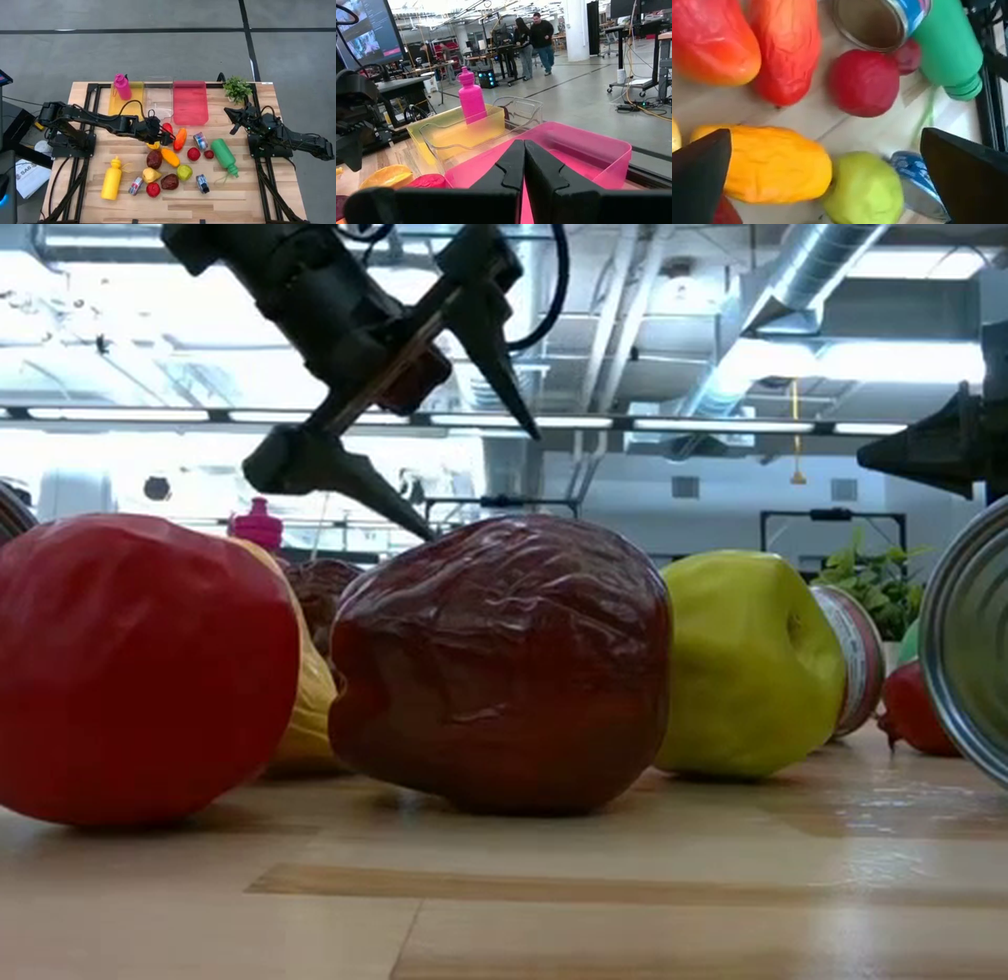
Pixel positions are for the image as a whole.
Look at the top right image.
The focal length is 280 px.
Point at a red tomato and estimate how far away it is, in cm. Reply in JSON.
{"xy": [862, 82], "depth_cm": 24.3}
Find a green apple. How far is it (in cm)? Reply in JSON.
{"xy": [862, 191], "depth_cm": 23.3}
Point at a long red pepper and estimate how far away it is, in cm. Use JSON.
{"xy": [675, 4], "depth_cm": 14.6}
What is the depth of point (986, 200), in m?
0.075
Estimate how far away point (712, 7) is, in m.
0.154
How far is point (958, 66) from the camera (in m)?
0.336
